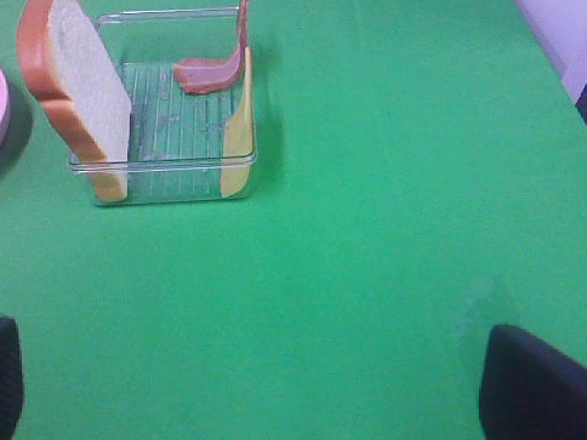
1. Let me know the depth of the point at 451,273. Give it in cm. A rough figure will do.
From the viewpoint of this photo, the point at 451,273 is 42 centimetres away.
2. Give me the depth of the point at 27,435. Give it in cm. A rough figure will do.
In camera coordinates, the point at 27,435 has a depth of 34 centimetres.
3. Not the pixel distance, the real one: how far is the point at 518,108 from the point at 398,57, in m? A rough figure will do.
The actual distance between the point at 518,108 and the point at 398,57 is close to 0.12 metres.
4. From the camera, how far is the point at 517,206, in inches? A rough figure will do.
Looking through the camera, the point at 517,206 is about 18 inches away.
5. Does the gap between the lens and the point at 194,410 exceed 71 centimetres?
no
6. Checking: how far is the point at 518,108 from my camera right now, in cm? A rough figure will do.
The camera is separated from the point at 518,108 by 53 centimetres.
